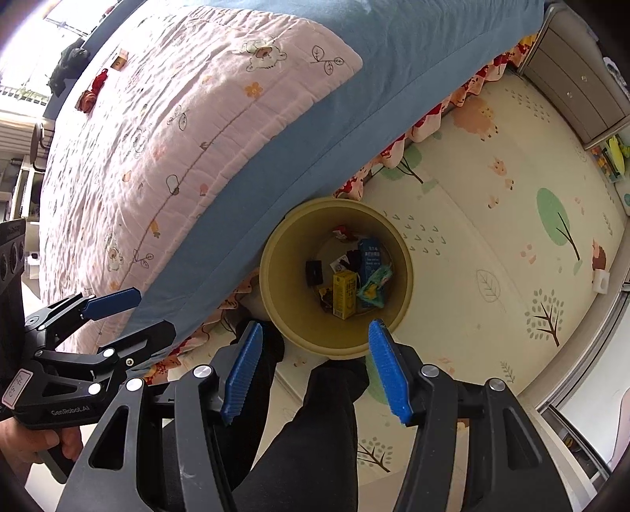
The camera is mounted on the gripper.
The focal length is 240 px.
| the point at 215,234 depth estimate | 32.5 cm |
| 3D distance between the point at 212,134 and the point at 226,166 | 3.9 cm |
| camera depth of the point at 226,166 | 22.8 cm |
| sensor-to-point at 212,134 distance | 20.7 cm |
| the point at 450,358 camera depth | 59.2 cm |
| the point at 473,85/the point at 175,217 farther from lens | the point at 473,85 |
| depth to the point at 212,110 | 19.6 cm |
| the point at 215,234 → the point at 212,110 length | 17.7 cm |
